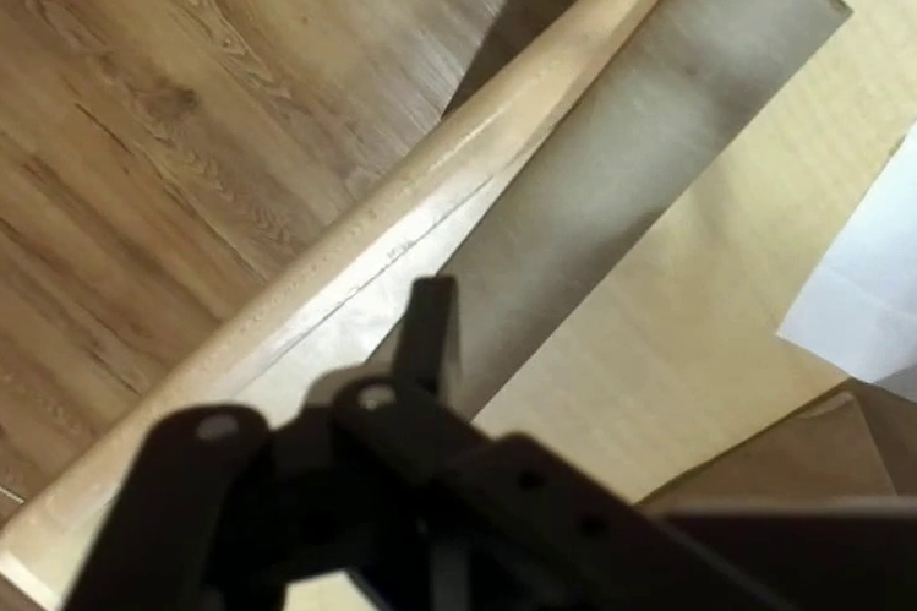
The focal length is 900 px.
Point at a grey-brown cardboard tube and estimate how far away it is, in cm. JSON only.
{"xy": [742, 21], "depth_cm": 24.5}
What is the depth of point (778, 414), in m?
0.336
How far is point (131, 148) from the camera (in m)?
1.238
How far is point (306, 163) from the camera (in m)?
1.196
